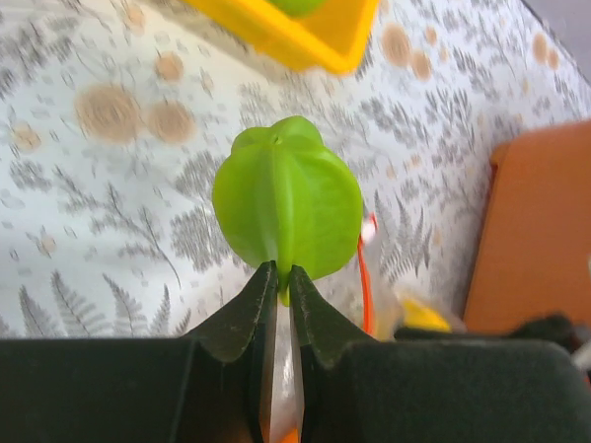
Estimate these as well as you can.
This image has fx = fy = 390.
(1) Between point (356, 120) and point (13, 220), which is nearer the lens?
Solution: point (13, 220)
(2) Please tell me the depth of point (521, 307) as seen from the camera. Report lengths in centimeters. Just the number.
Solution: 40.0
(3) For this image, determine the depth of point (35, 34). Report lengths in centimeters. Just the number.
Solution: 23.1
(4) How far is point (184, 178) from where the picture was taken in centimeters? Just the number.
Solution: 28.5
(5) Find the distance between point (183, 180) and the camera. Report lengths in centimeters. Just the number.
Solution: 28.5
(6) Check whether the distance from the camera to point (554, 203) exceeds 100 cm. True or false?
Solution: False
